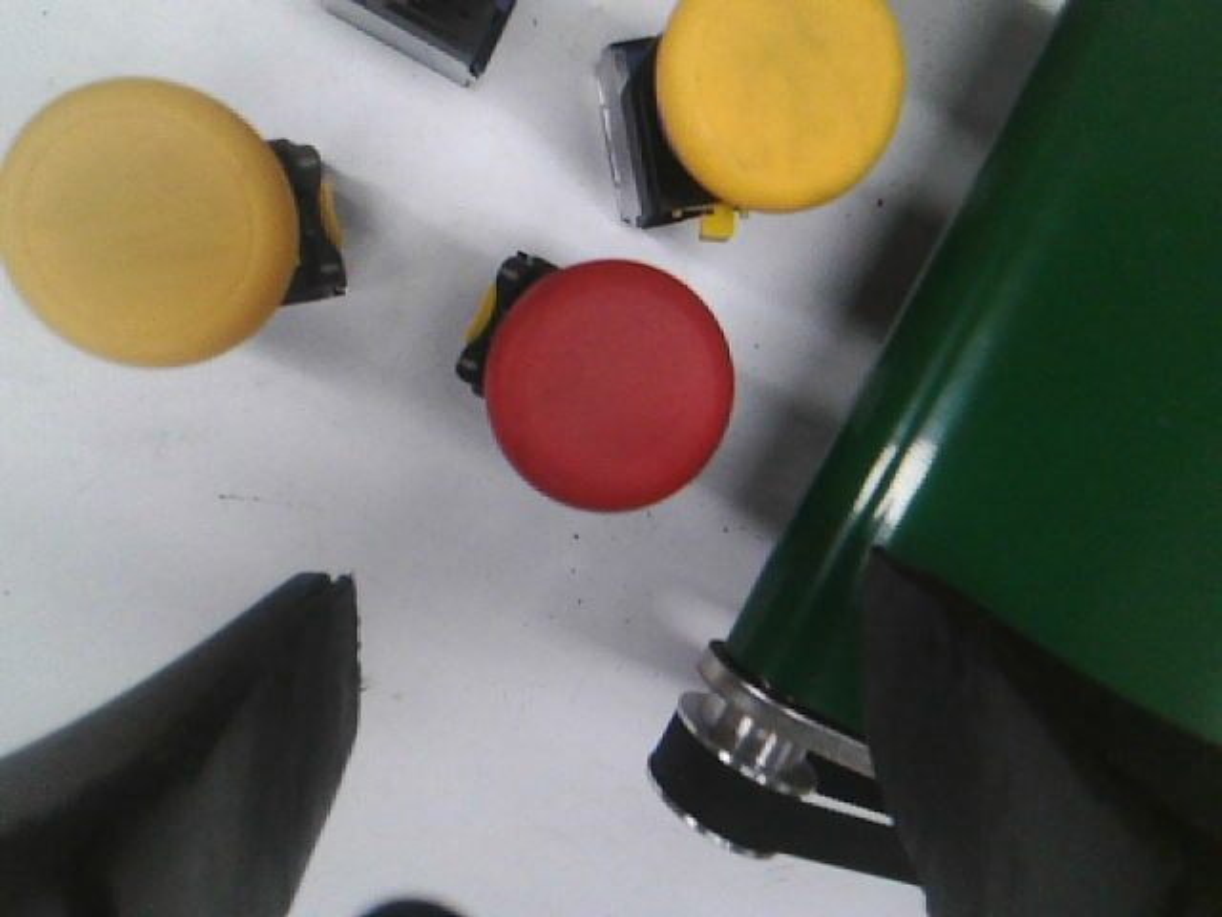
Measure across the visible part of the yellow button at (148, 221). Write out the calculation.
Actual size ≈ 3.7 cm
Edges: (148, 81), (148, 363)
Size in the image = 363 − 81 = 282 px
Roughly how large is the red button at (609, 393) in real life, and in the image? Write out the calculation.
Actual size ≈ 3.7 cm
Edges: (609, 262), (609, 509)
Size in the image = 509 − 262 = 247 px
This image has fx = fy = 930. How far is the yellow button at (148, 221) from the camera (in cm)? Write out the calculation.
Depth = focal length × actual size ÷ size in the image = 930 × 3.7 ÷ 282 = 12.2 cm
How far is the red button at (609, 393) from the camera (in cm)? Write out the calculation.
Depth = focal length × actual size ÷ size in the image = 930 × 3.7 ÷ 247 = 13.9 cm
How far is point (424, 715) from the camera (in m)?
0.22
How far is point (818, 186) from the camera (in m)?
0.14
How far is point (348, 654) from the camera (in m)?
0.12
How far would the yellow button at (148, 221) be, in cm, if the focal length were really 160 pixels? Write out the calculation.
Depth = focal length × actual size ÷ size in the image = 160 × 3.7 ÷ 282 = 2.1 cm
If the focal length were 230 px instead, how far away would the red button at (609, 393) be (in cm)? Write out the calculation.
Depth = focal length × actual size ÷ size in the image = 230 × 3.7 ÷ 247 = 3.4 cm
